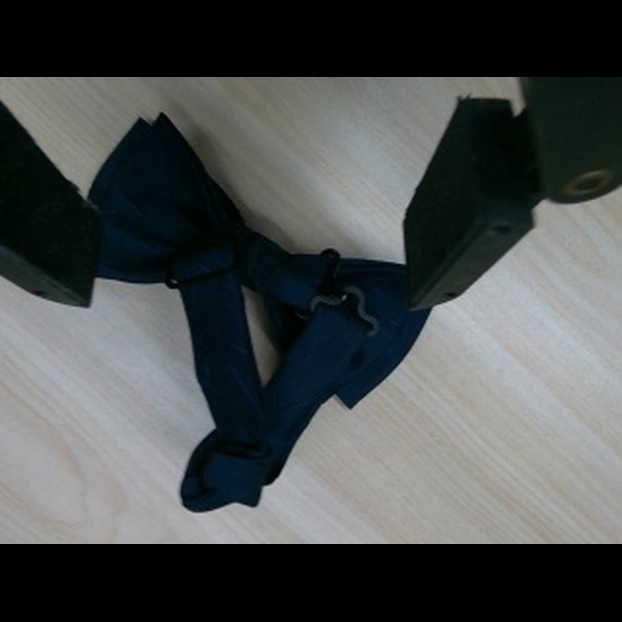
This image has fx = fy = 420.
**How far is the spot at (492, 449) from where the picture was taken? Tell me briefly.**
About 6.3 in from the camera.

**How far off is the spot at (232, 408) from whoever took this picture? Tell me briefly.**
Maybe 4.4 in.

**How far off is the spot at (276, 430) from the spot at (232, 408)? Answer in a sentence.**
That's roughly 0.9 in.

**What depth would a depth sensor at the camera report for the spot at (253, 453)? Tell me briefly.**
Estimated at 4.5 in.

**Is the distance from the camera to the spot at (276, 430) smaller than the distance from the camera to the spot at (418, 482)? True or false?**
True

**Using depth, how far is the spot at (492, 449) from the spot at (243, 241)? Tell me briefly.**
4.7 in

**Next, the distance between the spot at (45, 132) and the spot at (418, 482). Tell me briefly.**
About 7.1 in apart.

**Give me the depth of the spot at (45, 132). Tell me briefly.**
5.4 in, roughly.

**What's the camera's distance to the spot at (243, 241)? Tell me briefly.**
Depth: 5.0 in.

